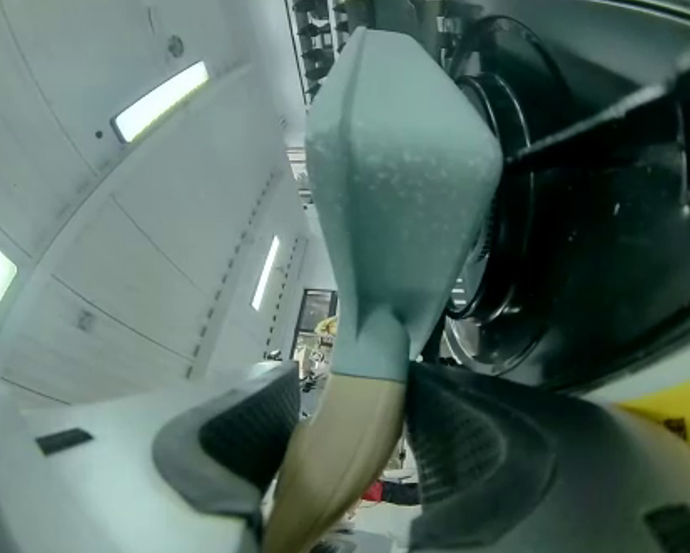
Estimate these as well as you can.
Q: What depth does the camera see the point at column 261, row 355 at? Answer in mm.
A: Looks like 4143 mm.
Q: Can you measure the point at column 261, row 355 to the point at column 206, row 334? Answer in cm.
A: They're about 159.2 cm apart.
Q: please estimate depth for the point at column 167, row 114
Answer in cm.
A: Estimated at 163.7 cm.
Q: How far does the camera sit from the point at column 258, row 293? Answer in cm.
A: Maybe 320.0 cm.
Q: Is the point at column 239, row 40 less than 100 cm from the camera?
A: No
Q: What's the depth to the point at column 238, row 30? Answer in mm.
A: It's 2235 mm away.
